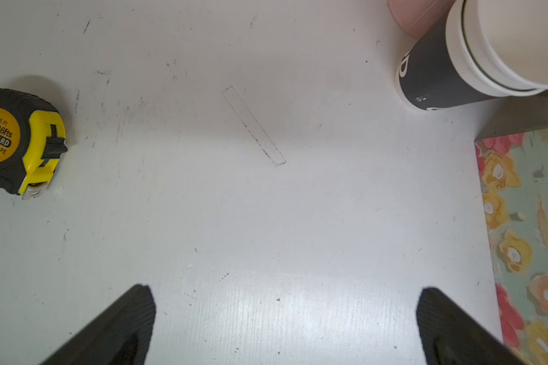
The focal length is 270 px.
Am I, at my fingertips, closer than 5 inches to the tape measure @ (7, 143)? Yes or no?
=> No
